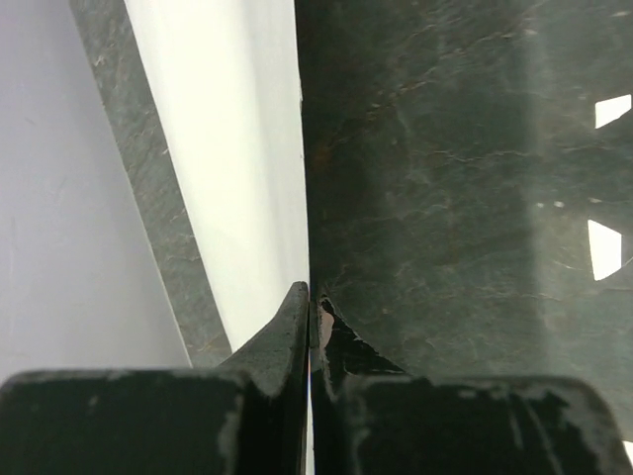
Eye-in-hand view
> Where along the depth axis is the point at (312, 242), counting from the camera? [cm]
29 centimeters.
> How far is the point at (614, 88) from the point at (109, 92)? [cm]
41 centimeters.
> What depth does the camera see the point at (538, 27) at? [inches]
7 inches.
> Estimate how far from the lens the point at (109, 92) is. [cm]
41 centimeters.
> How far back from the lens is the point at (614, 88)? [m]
0.16 meters.
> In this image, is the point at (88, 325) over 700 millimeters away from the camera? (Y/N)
N.
